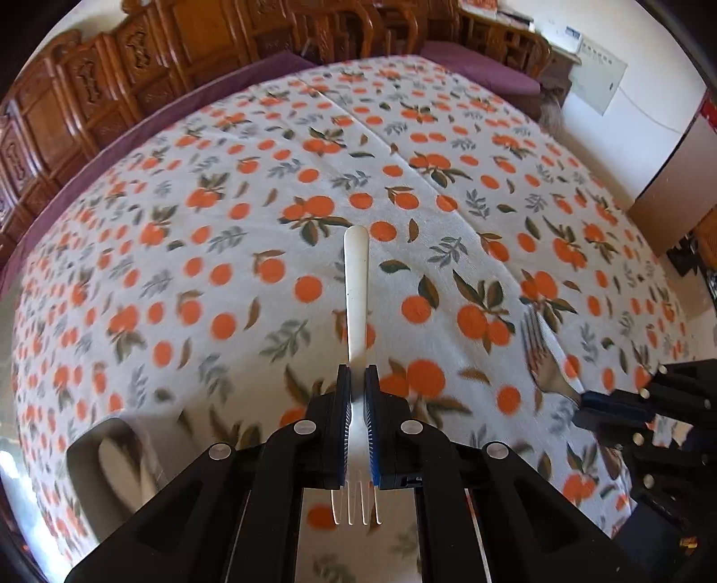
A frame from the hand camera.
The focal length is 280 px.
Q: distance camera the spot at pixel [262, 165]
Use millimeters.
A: 255 millimeters
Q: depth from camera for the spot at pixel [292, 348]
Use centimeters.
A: 18.2 centimeters
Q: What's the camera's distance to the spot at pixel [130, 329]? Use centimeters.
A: 18.6 centimeters
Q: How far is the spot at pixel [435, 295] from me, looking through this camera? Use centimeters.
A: 19.6 centimeters
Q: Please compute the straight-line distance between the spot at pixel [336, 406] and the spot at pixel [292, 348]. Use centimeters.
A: 9.6 centimeters
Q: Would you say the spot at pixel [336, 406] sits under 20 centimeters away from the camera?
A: yes
